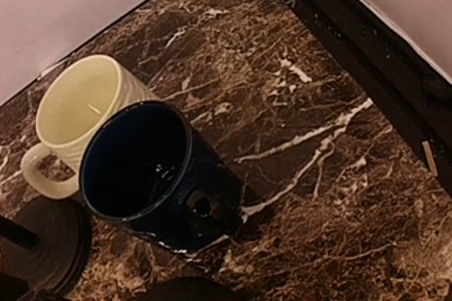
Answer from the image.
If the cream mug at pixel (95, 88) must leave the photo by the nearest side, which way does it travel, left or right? Left.
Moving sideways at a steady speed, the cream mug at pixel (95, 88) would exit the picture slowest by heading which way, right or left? Right.
